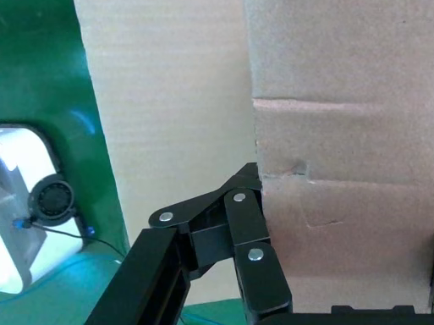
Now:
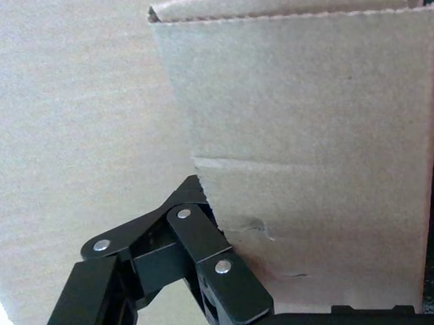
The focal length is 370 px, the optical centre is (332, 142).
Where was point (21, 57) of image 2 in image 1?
[195, 21]
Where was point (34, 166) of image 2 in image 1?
[180, 92]
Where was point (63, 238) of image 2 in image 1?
[183, 145]
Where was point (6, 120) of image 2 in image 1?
[173, 59]
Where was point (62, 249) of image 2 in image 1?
[180, 153]
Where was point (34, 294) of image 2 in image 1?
[153, 183]
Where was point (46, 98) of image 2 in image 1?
[201, 49]
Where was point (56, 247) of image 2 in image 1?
[176, 151]
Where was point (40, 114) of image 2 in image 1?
[194, 59]
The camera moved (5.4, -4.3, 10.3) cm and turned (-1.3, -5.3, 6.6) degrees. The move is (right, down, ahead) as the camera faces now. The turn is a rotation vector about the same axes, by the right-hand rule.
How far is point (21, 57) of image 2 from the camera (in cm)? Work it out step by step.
Match in image 1: (195, 21)
Lens distortion: small
Corrected for the turn = (195, 21) rotated by (1.3, 5.3, -6.6) degrees = (219, 30)
Disparity in x = 219 − 21 = 198 px
Pixels from centre = 219 − 332 = -113 px
Depth = (focal length × move right − pixels from centre × move ahead) ÷ disparity = (370 × 5.4 − (-113) × 10.3) ÷ 198 = (1998 − (-1163.9)) ÷ 198 = 3161.9 ÷ 198 = 16.0 cm
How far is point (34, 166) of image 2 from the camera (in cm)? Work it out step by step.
Match in image 1: (180, 92)
Lens distortion: too large to triangulate
Depth by eye ≈ 17.6 cm
